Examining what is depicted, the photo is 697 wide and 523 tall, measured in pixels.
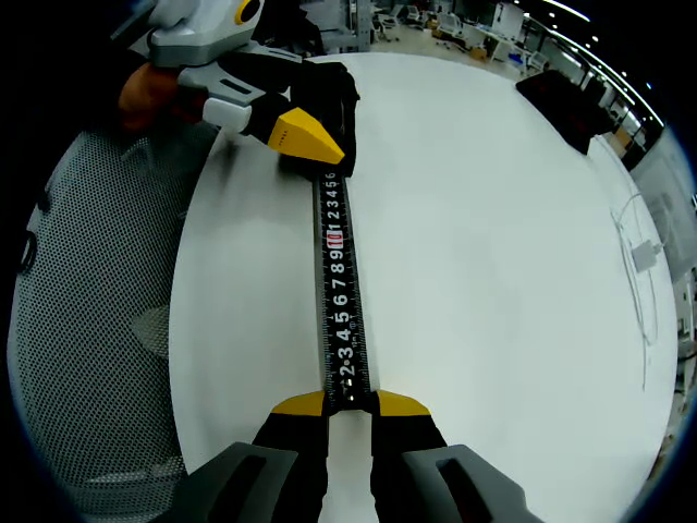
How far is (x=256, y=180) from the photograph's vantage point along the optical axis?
18.2 centimetres

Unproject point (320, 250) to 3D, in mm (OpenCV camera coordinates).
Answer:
(-18, -17, 135)

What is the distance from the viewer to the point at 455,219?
0.163m

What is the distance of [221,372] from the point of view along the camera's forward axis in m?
0.131

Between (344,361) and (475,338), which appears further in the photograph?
(475,338)

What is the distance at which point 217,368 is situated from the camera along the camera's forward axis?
5.17 inches

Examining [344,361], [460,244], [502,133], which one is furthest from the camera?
[502,133]

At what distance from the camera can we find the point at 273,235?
0.163 metres

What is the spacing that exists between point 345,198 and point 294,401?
0.127 meters

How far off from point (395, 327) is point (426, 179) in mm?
127

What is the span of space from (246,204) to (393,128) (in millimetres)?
165

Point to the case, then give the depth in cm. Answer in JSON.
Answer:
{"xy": [327, 94], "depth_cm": 13.1}

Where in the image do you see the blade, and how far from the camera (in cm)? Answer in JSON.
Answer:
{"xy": [341, 295], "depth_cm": 12.4}

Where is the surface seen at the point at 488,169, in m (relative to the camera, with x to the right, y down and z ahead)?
(0.138, -0.109, 0.183)

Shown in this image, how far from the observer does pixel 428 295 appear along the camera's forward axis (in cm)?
14.5

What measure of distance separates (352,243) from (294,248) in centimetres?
4.6

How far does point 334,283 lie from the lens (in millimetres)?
127

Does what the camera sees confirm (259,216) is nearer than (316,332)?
No

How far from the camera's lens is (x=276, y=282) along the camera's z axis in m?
0.151
